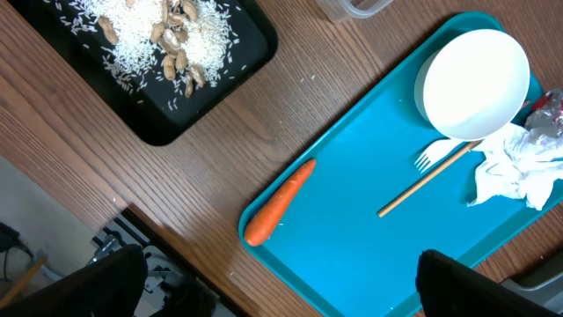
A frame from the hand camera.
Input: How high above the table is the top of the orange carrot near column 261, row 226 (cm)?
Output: Around 2.8 cm.
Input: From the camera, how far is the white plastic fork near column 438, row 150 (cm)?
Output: Around 36.8 cm.
